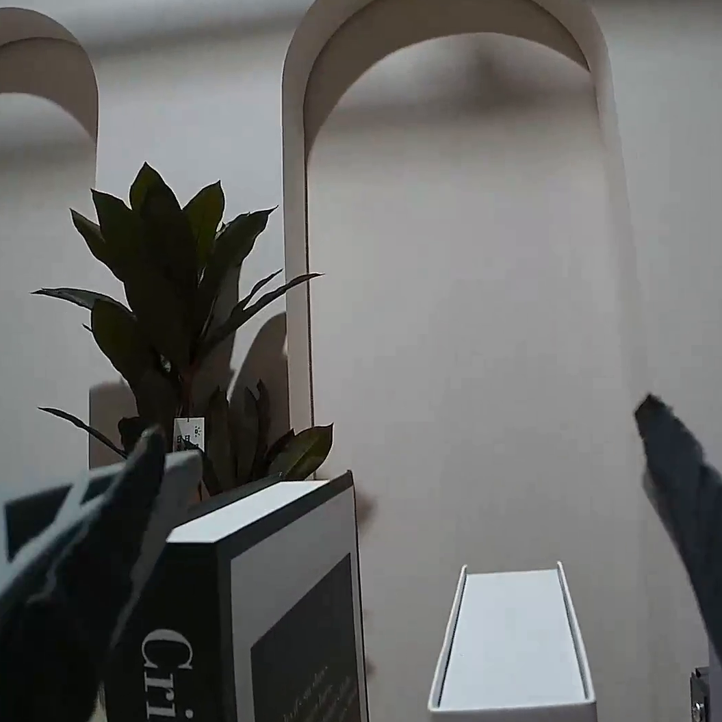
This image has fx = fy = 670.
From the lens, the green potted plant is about 1278 mm away.
